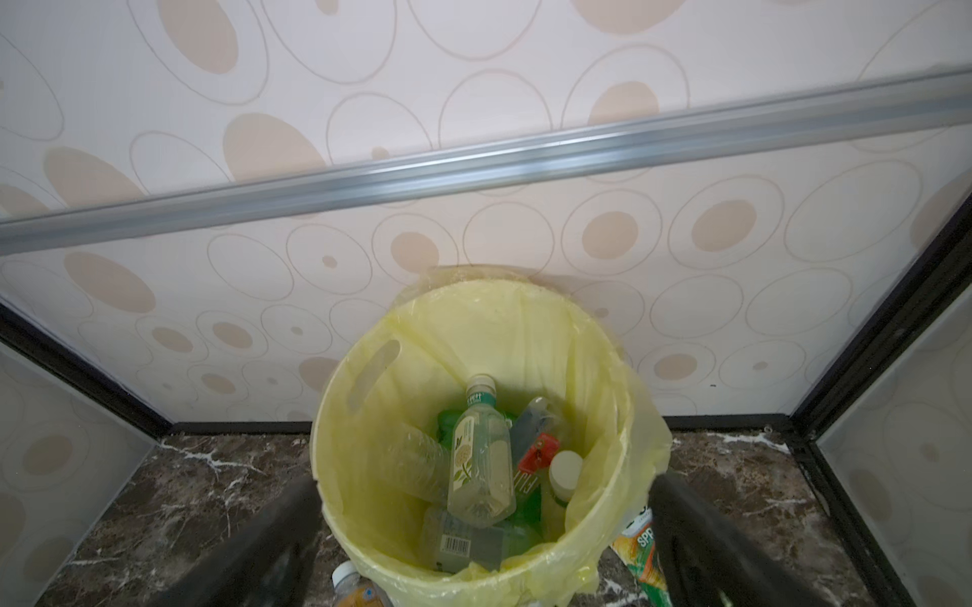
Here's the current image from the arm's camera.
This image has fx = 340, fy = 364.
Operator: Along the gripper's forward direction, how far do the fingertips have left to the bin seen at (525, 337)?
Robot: 29 centimetres or so.
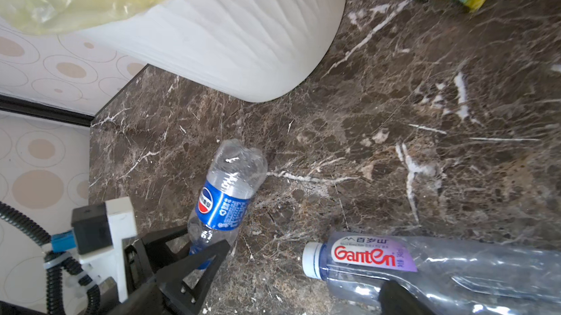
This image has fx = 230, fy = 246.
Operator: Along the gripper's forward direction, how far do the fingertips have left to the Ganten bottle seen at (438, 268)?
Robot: 5 centimetres or so.
